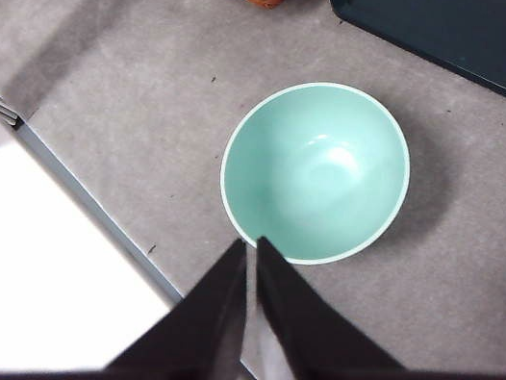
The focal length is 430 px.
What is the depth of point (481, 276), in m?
0.264
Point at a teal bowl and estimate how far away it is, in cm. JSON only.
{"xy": [316, 171], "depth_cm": 31.6}
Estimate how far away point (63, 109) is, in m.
0.447
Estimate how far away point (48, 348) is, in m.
0.350
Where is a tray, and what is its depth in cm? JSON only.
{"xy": [471, 5], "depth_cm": 32.7}
